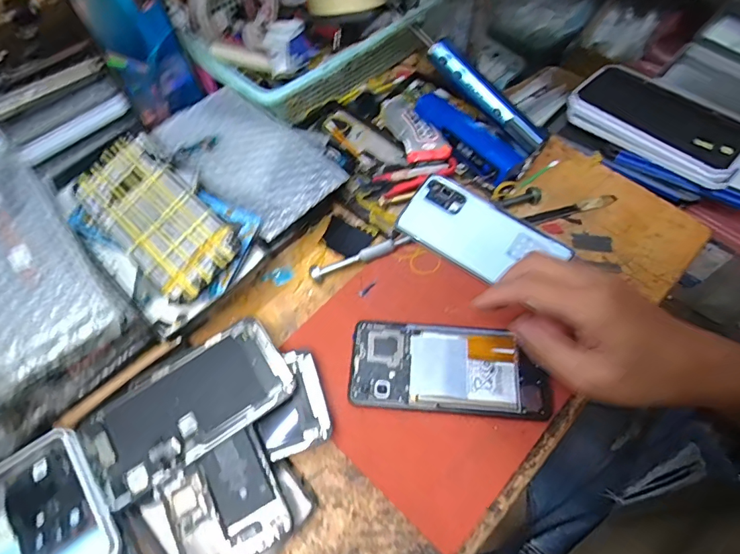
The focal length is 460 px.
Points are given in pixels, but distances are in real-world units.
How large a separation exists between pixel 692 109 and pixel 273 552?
0.57 metres

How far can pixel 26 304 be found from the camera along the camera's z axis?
292 millimetres

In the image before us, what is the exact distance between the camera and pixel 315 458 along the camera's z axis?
1.160ft

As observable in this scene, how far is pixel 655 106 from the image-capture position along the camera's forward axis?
20.32 inches

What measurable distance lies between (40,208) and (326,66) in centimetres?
28.4

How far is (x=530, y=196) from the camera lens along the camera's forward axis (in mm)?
454

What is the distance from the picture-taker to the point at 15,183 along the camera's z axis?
33.9cm

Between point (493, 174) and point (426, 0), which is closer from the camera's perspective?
point (493, 174)

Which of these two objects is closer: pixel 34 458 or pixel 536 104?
pixel 34 458

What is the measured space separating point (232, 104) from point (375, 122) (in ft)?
0.50

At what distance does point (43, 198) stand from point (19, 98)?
0.387 feet

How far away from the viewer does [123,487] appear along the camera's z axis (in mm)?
330

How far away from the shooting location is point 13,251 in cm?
31.0

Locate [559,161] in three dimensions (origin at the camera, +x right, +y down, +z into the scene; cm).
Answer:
(20.0, -12.1, 48.7)

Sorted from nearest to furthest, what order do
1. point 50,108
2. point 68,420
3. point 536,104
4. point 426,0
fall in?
point 68,420
point 50,108
point 426,0
point 536,104

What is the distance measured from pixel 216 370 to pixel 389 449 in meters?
0.14

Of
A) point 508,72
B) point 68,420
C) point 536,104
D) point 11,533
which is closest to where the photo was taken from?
point 11,533

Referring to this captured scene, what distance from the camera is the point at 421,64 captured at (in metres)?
0.55

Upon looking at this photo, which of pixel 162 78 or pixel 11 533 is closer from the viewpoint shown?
pixel 11 533

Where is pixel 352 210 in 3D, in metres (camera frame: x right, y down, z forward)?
(-0.018, -0.067, 0.460)

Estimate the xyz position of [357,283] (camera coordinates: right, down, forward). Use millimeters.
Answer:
(-11, 6, 418)

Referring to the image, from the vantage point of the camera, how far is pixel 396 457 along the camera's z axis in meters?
0.35

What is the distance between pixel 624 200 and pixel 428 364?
0.27 meters
